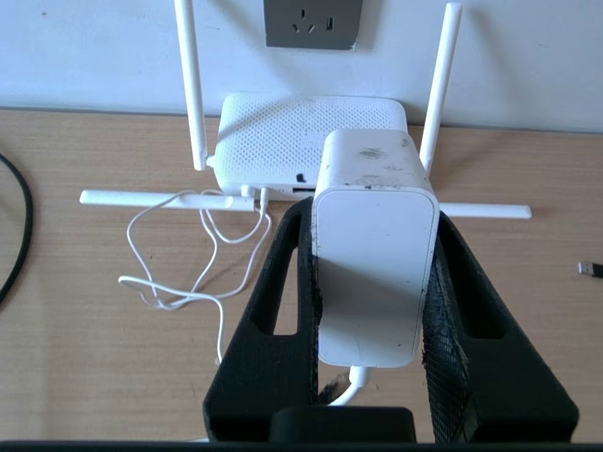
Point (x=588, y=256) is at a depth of 40.5 cm.
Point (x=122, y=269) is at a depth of 39.1 cm.
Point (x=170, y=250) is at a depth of 40.2 cm.
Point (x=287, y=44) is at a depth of 37.1 cm.
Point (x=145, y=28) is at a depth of 39.1 cm.
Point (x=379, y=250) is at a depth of 10.3 cm.
